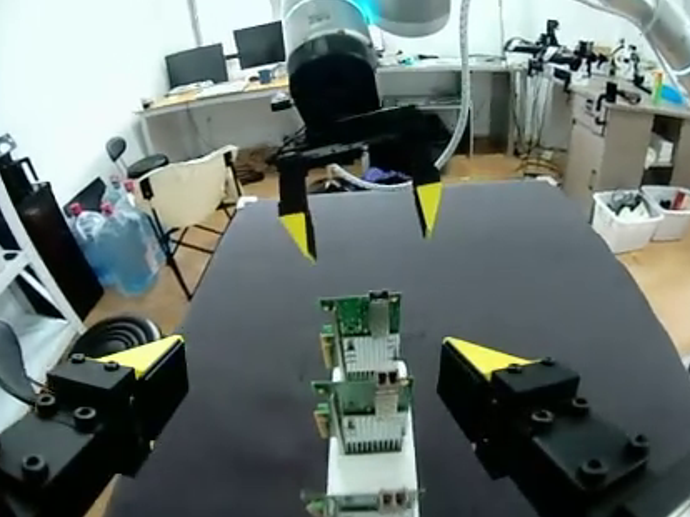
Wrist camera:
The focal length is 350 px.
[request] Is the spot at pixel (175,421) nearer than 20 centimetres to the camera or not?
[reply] nope
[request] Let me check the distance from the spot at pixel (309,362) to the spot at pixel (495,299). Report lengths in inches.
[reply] Straight line: 10.2 inches.
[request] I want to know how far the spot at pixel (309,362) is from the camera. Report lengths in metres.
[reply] Estimated at 0.403 metres.
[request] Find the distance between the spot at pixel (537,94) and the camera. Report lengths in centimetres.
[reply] 205.9 centimetres.
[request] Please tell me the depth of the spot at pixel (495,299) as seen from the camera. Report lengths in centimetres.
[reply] Maybe 44.8 centimetres.
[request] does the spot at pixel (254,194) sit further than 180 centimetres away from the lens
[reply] yep
